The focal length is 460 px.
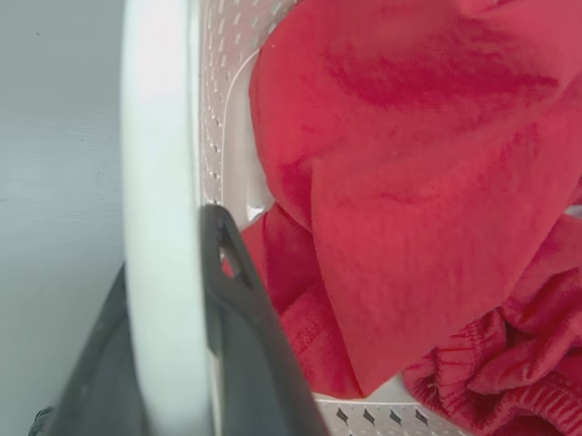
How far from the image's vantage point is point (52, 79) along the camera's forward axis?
30.6 centimetres

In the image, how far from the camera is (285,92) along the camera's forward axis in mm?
179

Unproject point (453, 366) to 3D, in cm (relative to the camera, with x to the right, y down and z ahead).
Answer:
(6.3, 5.8, 19.9)

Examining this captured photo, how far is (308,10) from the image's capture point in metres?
0.180

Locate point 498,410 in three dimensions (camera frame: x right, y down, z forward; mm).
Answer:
(78, 74, 197)

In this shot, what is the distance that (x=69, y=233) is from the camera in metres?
0.310

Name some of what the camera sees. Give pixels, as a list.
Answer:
- white handle (159, 33)

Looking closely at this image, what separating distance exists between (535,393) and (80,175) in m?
0.280

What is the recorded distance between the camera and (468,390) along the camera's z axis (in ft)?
0.669

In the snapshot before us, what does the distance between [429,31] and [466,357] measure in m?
0.123

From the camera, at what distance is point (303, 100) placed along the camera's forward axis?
179 mm

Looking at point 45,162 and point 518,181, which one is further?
point 45,162

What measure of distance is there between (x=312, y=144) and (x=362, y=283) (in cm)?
5.4

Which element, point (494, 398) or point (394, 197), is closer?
point (394, 197)

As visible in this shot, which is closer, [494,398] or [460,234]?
[460,234]

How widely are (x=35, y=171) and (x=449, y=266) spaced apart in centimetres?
27.7

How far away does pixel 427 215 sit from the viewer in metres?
0.160

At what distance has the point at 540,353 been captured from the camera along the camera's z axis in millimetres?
186
